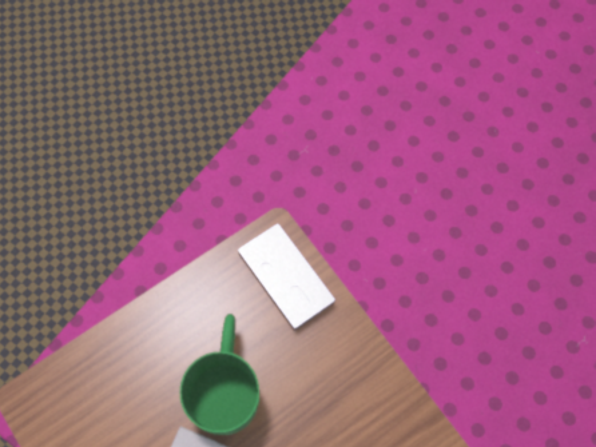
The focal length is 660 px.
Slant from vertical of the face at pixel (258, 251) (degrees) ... 90
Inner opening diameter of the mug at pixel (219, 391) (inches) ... 2.6
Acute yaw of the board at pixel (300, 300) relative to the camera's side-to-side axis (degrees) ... 54
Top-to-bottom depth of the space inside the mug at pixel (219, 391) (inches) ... 2.6
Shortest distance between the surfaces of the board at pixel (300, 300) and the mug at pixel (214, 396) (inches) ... 1.9
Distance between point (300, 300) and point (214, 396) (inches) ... 5.0
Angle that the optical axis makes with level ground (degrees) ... 69
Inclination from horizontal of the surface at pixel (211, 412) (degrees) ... 0
